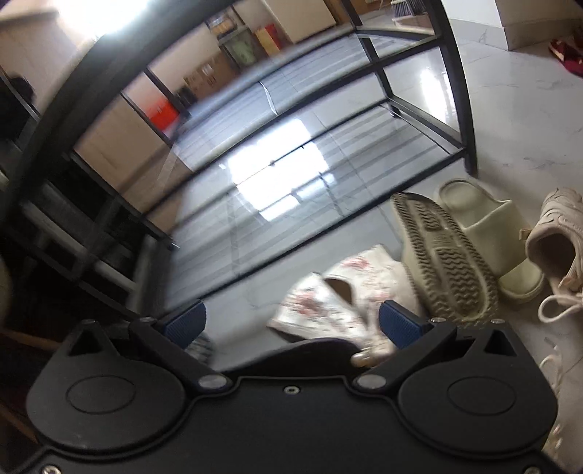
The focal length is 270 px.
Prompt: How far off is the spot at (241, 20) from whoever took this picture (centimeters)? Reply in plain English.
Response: The spot at (241, 20) sits about 203.9 cm away.

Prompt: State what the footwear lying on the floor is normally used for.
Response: It is worn on the feet, usually indoors, for comfort and protection.

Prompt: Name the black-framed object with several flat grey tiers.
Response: a shoe rack

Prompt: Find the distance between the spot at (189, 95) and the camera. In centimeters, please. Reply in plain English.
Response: Roughly 240.1 cm from the viewpoint.

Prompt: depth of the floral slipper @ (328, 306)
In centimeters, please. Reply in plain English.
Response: It's 32.4 cm away.

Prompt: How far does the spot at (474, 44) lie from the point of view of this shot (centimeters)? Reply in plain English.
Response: 64.2 cm or so.

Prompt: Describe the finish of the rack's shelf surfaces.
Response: smooth and shiny

